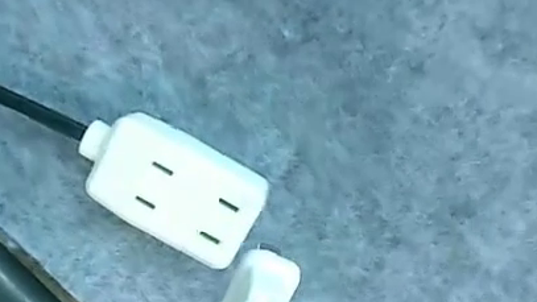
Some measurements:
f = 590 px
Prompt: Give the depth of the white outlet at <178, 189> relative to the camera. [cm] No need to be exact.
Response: Estimated at 17 cm.

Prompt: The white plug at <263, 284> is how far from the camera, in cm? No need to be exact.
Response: I'd say 13 cm.

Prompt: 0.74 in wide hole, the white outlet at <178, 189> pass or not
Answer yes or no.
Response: No.

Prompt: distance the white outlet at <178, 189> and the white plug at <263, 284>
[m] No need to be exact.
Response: Straight line: 0.06 m.

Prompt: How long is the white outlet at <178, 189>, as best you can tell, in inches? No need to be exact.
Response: I'd guess 2 in.

